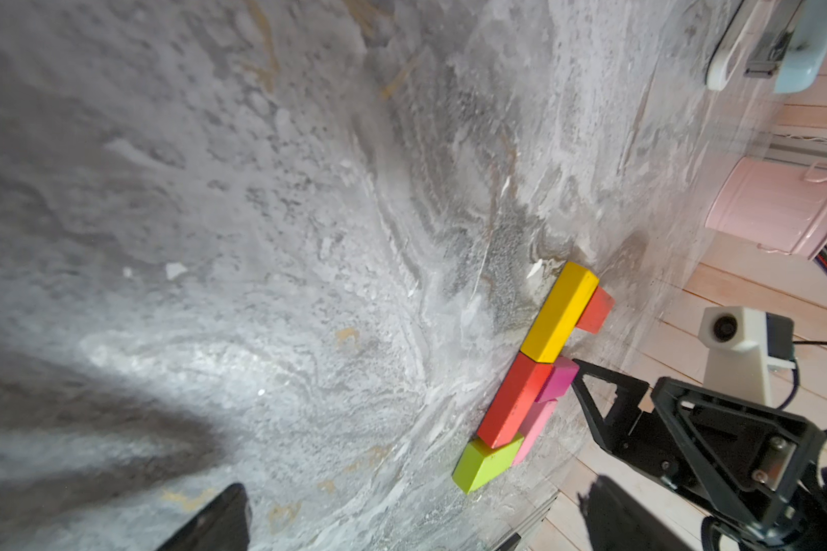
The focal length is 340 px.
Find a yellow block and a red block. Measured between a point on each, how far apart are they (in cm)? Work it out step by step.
Yellow block: at (572, 290), depth ≈ 20.1 cm
Red block: at (528, 373), depth ≈ 21.2 cm
Offset across the image ≈ 5.3 cm
Depth offset = 21.2 − 20.1 = 1.1 cm
Distance = √(offset across the image² + depth offset²) = √(5.3² + 1.1²) = 5.4 cm
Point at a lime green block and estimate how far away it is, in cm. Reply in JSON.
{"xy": [484, 462], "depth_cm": 22.2}
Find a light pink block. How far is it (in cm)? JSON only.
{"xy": [541, 409], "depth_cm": 25.5}
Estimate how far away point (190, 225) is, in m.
0.07
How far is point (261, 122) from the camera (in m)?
0.07
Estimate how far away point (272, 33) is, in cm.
6.4
